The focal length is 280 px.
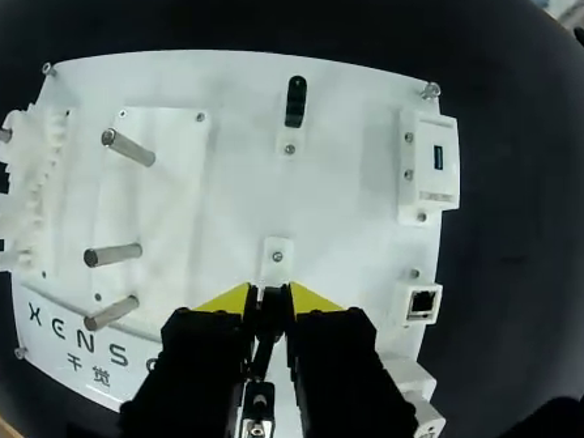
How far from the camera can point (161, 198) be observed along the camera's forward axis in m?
0.134

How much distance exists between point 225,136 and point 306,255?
0.076 metres

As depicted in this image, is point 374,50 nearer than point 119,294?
No

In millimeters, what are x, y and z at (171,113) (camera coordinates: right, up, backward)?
(-66, 57, -134)

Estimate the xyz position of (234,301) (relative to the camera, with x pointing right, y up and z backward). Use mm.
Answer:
(-19, -28, -90)

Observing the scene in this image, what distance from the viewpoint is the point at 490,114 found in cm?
15.7

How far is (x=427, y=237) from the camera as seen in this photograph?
0.479 ft

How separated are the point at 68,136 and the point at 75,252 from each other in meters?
0.075

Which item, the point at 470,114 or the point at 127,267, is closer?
the point at 127,267

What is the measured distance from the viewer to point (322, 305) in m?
0.089

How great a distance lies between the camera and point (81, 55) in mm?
141

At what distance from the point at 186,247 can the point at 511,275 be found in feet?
0.730

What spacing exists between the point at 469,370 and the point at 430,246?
116 millimetres

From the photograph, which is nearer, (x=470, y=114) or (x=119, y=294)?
(x=119, y=294)

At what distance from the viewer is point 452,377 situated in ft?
0.504

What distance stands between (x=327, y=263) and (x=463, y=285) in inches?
3.85

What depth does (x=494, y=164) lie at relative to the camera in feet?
0.514

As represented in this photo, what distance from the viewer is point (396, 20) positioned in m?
0.155

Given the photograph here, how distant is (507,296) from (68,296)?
30.9 centimetres

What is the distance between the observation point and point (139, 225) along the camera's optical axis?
0.133m

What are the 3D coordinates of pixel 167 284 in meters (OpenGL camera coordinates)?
(-0.065, -0.036, -0.134)
